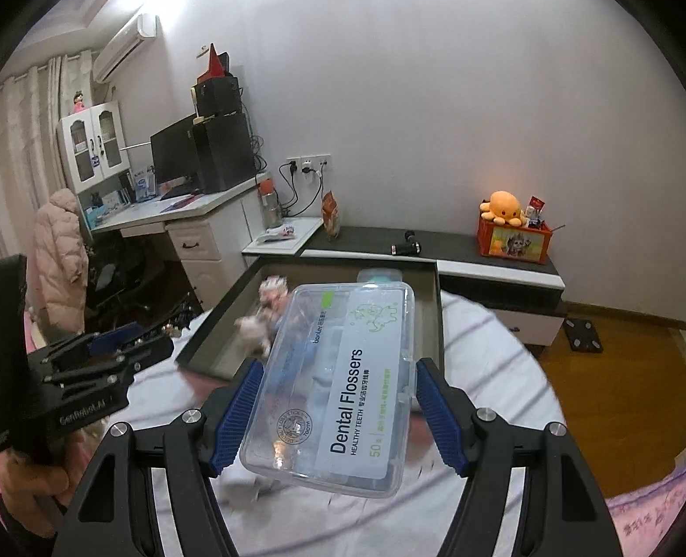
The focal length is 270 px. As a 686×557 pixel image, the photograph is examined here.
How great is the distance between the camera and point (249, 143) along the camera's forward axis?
1.224m

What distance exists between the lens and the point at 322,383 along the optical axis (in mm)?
101

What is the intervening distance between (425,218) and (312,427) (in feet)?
4.283

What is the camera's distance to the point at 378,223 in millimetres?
1366

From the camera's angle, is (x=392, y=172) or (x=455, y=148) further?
(x=392, y=172)

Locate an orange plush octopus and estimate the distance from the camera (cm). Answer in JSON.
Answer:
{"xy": [502, 206], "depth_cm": 93.3}

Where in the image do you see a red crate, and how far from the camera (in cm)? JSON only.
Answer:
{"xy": [515, 241], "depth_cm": 97.2}

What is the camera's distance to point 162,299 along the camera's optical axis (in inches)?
68.56

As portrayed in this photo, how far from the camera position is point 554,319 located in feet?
2.965

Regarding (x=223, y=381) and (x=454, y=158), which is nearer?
(x=223, y=381)

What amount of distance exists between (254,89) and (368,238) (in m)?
1.012

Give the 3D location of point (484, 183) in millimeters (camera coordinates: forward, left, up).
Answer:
(1083, -660, 447)

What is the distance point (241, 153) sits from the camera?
1194mm

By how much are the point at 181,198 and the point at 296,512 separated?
153.5 cm

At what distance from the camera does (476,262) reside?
1.020m

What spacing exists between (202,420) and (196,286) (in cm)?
139.7

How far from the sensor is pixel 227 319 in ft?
1.125

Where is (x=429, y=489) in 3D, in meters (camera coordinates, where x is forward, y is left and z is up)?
(0.169, -0.075, -0.177)

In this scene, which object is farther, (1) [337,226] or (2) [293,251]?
(1) [337,226]
